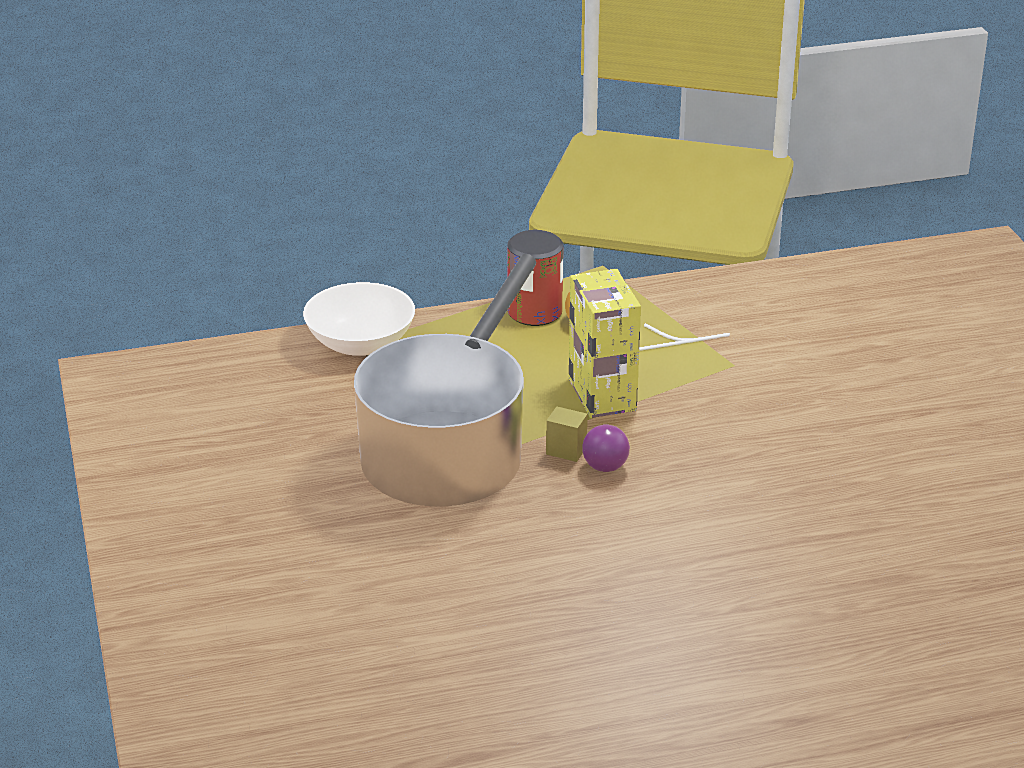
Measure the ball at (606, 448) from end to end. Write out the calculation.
Actual span ≈ 5.6 cm
Edge pixels: (582, 448), (629, 448)
Span in the image = 629 - 582 = 47 px
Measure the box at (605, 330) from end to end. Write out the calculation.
Actual span ≈ 17.9 cm
Edge pixels: (605, 271), (605, 415)
Span in the image = 415 - 271 = 144 px
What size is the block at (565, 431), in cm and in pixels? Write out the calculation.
Actual span ≈ 5.9 cm
Edge pixels: (560, 457), (570, 410)
Span in the image = √((570 - 560)² + (457 - 410)²) = 48 px
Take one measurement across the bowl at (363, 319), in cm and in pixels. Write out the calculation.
Actual span ≈ 14.0 cm
Edge pixels: (305, 319), (412, 319)
Span in the image = 412 - 305 = 107 px
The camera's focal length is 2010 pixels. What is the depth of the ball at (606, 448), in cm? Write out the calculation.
Depth = focal length · actual span / span in the image = 2010 · 5.6 / 47 = 239.5 cm
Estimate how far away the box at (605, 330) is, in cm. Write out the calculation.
Depth = focal length · actual span / span in the image = 2010 · 17.9 / 144 = 249.9 cm
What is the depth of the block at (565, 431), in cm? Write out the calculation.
Depth = focal length · actual span / span in the image = 2010 · 5.9 / 48 = 247.1 cm
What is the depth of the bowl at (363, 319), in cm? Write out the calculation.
Depth = focal length · actual span / span in the image = 2010 · 14.0 / 107 = 263.0 cm
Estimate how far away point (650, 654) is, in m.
2.14
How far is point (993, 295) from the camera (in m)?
2.75
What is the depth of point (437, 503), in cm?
235.5
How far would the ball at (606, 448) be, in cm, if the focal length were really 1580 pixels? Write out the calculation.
Depth = focal length · actual span / span in the image = 1580 · 5.6 / 47 = 188.3 cm
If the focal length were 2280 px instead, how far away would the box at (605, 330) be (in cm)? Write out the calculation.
Depth = focal length · actual span / span in the image = 2280 · 17.9 / 144 = 283.4 cm
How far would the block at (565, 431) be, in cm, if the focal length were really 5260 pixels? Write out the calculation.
Depth = focal length · actual span / span in the image = 5260 · 5.9 / 48 = 646.5 cm
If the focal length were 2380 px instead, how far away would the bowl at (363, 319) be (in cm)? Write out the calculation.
Depth = focal length · actual span / span in the image = 2380 · 14.0 / 107 = 311.4 cm
